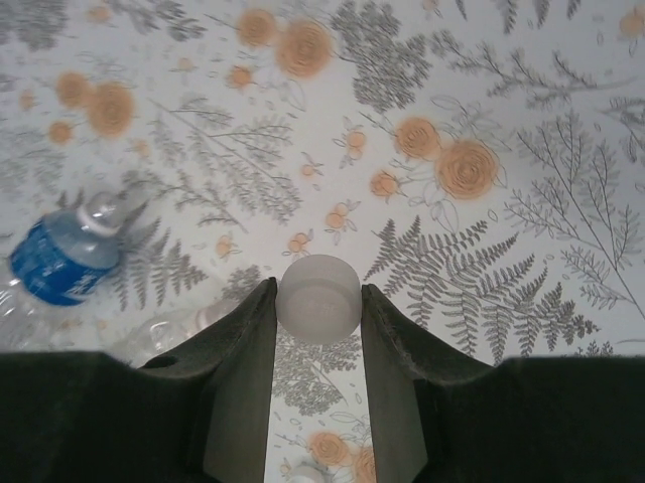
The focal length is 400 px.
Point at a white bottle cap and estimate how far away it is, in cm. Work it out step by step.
Position in the image: (318, 304)
Endpoints: (318, 255), (318, 343)
Apparent size = 343 - 255 = 88 px
Physical size ≈ 3.1 cm
Depth = focal length · physical size / apparent size = 400 · 3.1 / 88 = 14.1 cm
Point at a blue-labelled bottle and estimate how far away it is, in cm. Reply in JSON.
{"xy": [68, 252], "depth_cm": 28.9}
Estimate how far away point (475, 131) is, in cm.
26.9
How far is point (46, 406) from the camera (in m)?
0.032
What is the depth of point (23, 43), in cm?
34.6
